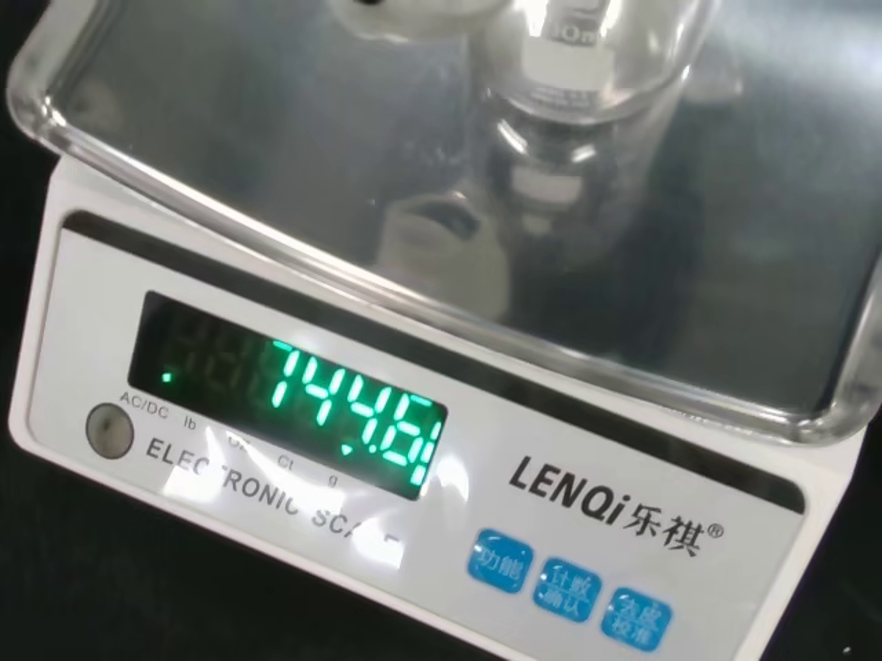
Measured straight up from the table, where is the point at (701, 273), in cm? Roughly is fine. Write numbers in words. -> seven centimetres
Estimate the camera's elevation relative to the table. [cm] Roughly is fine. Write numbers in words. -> twenty-three centimetres
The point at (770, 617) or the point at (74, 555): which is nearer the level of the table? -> the point at (74, 555)
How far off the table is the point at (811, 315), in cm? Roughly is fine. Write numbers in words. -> seven centimetres
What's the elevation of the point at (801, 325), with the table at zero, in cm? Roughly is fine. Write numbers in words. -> seven centimetres
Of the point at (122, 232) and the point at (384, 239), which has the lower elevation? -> the point at (122, 232)
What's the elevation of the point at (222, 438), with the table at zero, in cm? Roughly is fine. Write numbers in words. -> three centimetres
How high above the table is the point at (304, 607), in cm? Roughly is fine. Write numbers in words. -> zero centimetres
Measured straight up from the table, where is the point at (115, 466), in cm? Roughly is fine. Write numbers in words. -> two centimetres
